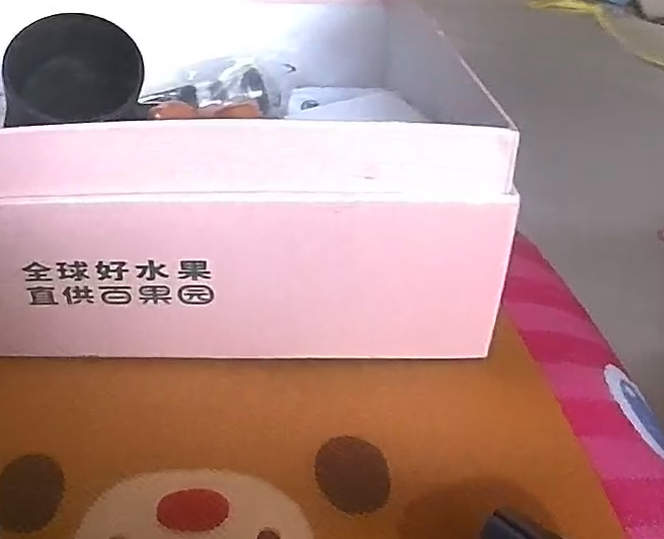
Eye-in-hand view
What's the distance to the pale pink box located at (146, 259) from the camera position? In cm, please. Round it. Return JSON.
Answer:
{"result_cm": 18}
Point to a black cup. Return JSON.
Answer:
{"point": [71, 69]}
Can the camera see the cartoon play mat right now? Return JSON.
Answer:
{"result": true}
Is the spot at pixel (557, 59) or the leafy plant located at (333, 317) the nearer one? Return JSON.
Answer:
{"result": null}
